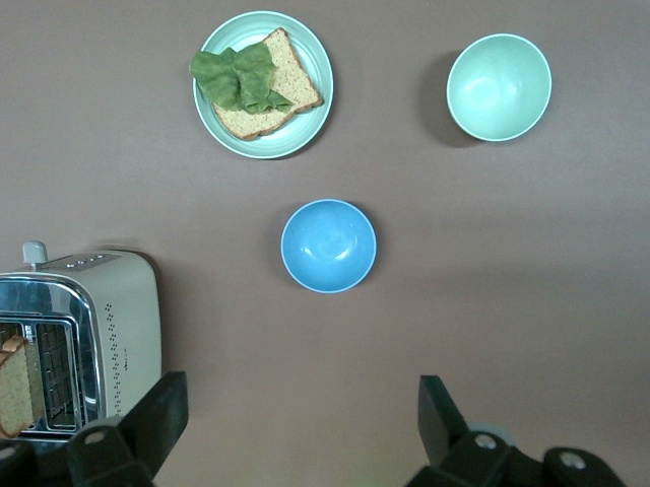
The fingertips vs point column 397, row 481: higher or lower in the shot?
higher

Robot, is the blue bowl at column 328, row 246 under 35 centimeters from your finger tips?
no

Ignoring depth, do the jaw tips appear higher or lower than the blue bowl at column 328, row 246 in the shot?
lower

